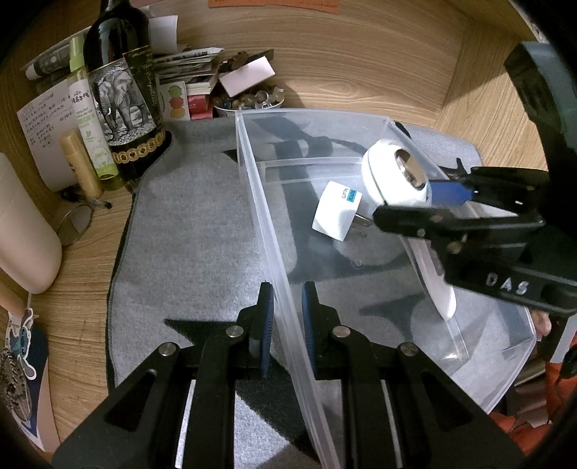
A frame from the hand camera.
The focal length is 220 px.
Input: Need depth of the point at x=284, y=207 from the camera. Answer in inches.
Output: 8.2 inches.
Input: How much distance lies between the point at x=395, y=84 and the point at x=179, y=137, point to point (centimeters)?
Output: I'd say 42.6 centimeters.
